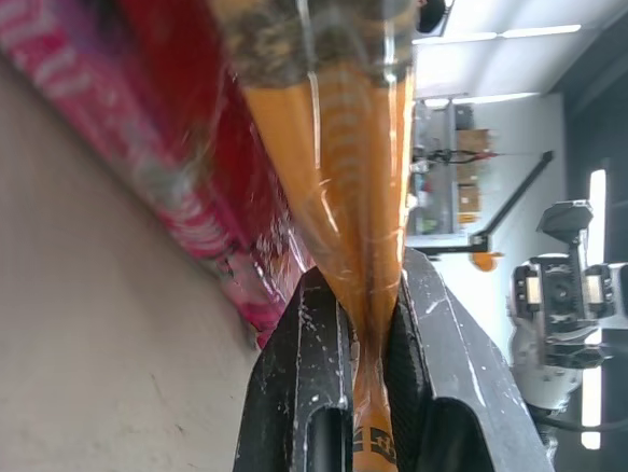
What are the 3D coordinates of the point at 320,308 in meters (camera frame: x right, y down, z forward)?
(0.001, 0.012, 0.069)

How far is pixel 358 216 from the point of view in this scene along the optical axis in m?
0.06

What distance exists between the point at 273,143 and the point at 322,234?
0.58 inches

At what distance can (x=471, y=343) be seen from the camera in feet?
0.21

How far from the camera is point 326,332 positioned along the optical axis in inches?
2.57

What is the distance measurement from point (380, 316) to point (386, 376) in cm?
1.3

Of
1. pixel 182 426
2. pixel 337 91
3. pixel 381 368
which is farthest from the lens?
pixel 182 426

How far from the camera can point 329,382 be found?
0.06 meters

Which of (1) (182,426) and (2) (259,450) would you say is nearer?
(2) (259,450)

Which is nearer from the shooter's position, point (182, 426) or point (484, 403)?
point (484, 403)

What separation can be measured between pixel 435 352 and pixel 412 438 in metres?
0.01

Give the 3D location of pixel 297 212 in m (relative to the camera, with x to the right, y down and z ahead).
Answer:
(-0.002, -0.003, 0.062)

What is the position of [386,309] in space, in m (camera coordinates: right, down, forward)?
(0.012, 0.012, 0.069)

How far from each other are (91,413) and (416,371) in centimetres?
7.6

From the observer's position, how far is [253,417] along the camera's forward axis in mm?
60

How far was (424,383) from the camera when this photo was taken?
6.0cm

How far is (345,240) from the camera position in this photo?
0.06 meters

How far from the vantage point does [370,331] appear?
0.07 metres

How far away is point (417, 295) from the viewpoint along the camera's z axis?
0.229ft

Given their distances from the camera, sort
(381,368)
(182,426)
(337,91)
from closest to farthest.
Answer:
(337,91) → (381,368) → (182,426)

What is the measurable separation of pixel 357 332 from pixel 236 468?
2.9 centimetres

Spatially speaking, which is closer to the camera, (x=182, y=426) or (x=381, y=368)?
(x=381, y=368)

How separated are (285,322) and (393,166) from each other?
30 millimetres
